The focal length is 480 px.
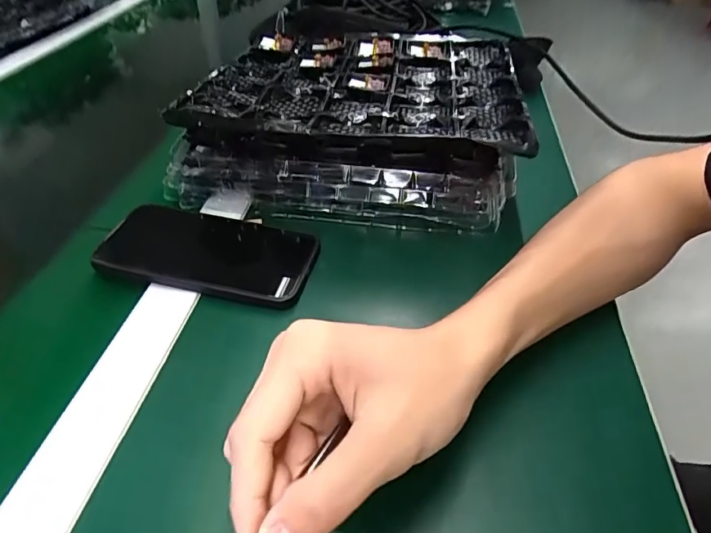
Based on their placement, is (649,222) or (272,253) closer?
(649,222)

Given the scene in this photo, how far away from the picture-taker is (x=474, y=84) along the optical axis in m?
0.455

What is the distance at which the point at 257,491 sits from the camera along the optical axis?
0.192 metres

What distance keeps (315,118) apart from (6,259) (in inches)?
44.67

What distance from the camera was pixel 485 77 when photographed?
0.470m

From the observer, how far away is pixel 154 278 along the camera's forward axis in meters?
0.350

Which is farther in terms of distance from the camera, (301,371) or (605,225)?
(605,225)

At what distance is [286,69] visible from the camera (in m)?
0.488

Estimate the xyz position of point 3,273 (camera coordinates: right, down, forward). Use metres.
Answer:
(-0.874, 0.017, 1.188)

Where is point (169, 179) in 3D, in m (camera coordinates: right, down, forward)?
(-0.162, -0.076, 0.416)

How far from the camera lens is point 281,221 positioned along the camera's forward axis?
0.419m

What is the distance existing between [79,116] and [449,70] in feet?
2.714

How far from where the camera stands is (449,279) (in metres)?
0.443

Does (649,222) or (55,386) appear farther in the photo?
(55,386)

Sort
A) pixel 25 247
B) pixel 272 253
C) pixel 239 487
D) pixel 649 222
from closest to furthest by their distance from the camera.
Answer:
pixel 239 487, pixel 649 222, pixel 272 253, pixel 25 247

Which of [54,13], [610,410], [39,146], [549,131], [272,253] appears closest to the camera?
[610,410]

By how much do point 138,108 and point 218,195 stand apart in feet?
2.744

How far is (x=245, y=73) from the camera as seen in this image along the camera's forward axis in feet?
1.568

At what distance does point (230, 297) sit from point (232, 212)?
11.4 cm

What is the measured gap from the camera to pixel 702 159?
33.9 cm

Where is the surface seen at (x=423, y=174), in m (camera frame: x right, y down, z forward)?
(0.052, -0.070, 0.366)

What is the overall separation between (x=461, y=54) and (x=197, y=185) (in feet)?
0.981
